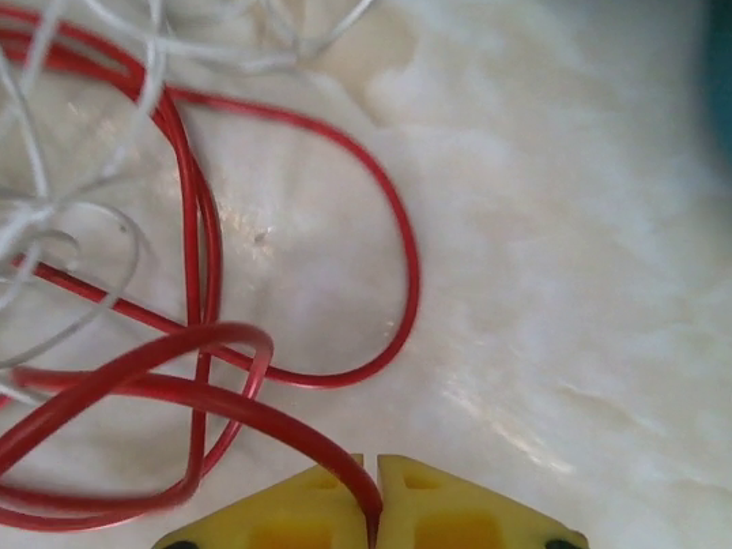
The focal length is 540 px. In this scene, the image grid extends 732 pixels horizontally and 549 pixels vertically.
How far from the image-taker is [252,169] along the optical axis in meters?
0.13

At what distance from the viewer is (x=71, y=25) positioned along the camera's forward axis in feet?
0.42

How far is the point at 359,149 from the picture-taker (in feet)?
0.43

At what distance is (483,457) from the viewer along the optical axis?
134 mm

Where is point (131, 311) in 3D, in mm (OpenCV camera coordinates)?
(-56, 9, 128)

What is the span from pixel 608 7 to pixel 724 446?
117 mm

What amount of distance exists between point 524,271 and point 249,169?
0.238ft

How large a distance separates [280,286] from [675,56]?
11.6 centimetres

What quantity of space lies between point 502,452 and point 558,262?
50 millimetres

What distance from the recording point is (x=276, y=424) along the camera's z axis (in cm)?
6.8

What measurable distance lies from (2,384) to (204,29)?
0.10 metres

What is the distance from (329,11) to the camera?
13.1 cm

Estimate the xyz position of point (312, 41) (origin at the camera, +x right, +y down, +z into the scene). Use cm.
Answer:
(-1.3, -5.7, 13.1)

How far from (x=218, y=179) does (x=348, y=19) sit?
51 mm

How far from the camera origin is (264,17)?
0.13 metres

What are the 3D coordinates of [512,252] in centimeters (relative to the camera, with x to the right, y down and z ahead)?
(3.7, -0.5, 13.4)

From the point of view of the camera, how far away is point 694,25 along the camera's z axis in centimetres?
13.7

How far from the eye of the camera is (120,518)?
0.417ft
